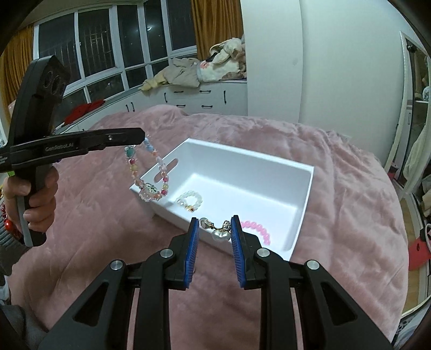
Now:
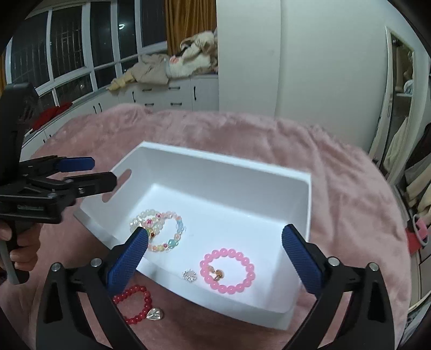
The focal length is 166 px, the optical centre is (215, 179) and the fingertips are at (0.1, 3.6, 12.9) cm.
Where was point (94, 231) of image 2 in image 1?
[149, 202]
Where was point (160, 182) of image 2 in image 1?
[199, 171]
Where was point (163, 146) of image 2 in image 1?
[205, 143]
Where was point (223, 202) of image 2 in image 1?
[249, 187]
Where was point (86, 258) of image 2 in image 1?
[131, 227]
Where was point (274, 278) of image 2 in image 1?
[285, 244]
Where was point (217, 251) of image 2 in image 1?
[242, 222]
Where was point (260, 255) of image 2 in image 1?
[275, 227]
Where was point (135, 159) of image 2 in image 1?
[182, 151]
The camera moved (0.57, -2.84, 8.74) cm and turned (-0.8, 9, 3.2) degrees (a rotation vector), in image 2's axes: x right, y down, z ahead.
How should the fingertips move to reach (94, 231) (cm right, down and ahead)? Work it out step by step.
Same point in image 1: (149, 202)
Lens distortion: too large to triangulate
Depth by eye ≈ 15.2 cm
Right of the camera ≈ -14.5 cm
Down from the camera ≈ 6.3 cm
Offset = (right, down, depth) − fingertips = (-14.5, 6.3, 15.2) − (0.1, 3.6, 12.9) = (-14.6, 2.7, 2.3) cm
Between the fingers? no
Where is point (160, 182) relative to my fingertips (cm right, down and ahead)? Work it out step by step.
Same point in image 1: (199, 171)
Lens distortion: too large to triangulate
Depth by eye ≈ 32.6 cm
Right of the camera ≈ -11.1 cm
Down from the camera ≈ 0.6 cm
Offset = (right, down, depth) − fingertips = (-11.1, 0.6, 32.6) − (0.1, 3.6, 12.9) = (-11.2, -3.0, 19.7) cm
Between the fingers? no
